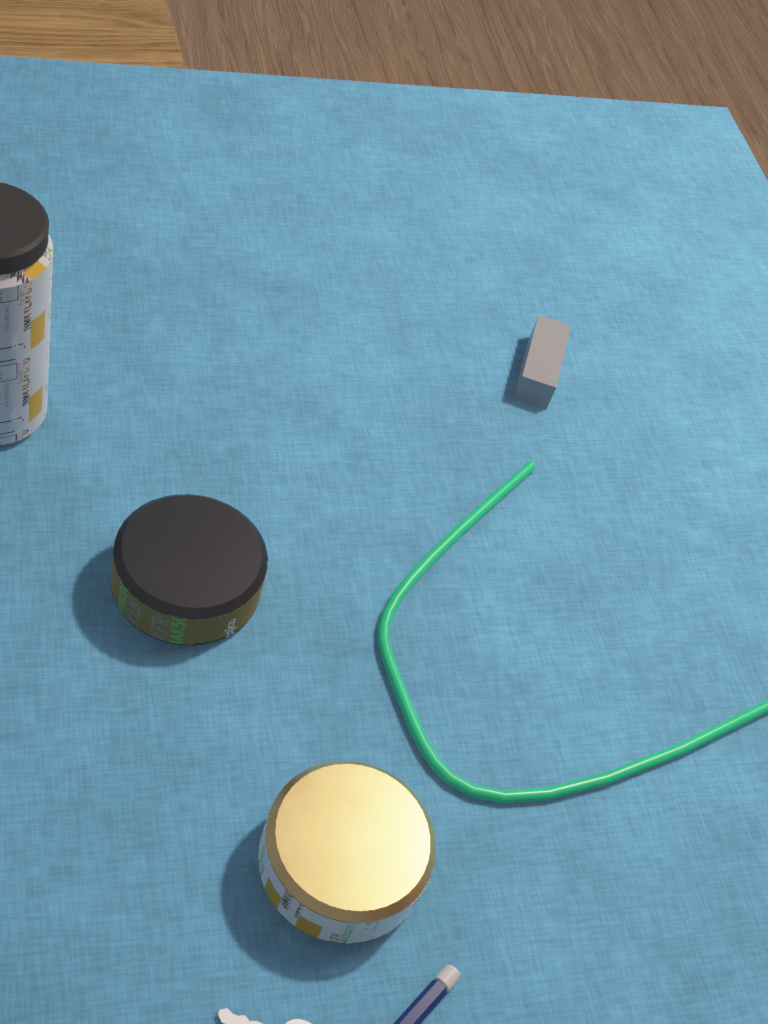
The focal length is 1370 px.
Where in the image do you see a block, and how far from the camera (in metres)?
(542, 362), 0.928 metres

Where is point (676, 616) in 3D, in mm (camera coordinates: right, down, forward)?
(180, 64, 842)

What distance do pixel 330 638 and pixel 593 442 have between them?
0.833ft

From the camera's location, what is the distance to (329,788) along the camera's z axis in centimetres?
67.9

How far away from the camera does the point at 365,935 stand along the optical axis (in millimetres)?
658

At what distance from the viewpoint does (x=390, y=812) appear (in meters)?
0.678

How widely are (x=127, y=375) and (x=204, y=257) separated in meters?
0.129

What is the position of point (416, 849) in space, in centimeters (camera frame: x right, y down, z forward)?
(1.6, 16.5, 66.8)

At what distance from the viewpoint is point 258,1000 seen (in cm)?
64.2

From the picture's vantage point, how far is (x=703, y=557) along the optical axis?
0.878m

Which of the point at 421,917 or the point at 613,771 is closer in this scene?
the point at 421,917

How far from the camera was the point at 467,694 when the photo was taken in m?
0.773

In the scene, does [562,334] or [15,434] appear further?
[562,334]

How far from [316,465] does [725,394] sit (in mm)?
318

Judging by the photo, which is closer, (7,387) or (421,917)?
(421,917)

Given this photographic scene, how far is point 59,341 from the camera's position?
0.874 meters

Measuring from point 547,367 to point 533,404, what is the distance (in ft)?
0.088

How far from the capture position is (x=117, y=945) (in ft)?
2.111
